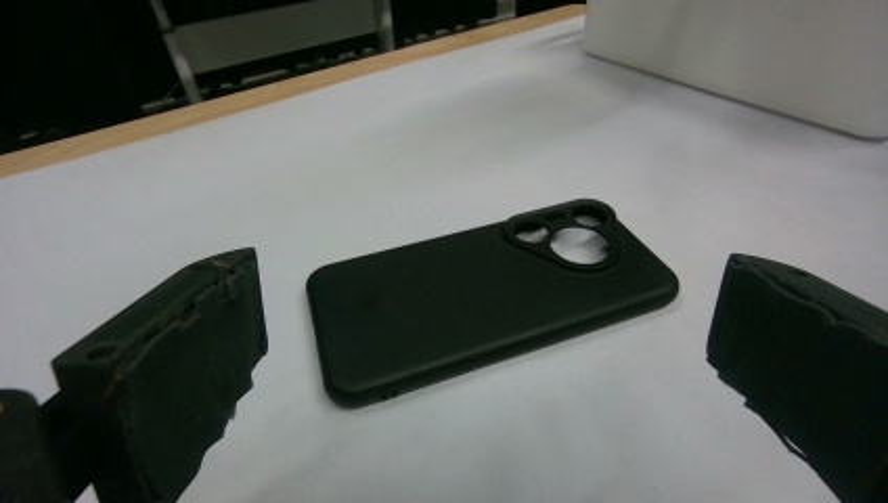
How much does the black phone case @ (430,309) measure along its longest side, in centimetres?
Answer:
16.0 cm
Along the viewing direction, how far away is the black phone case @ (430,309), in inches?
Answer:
7.7 in
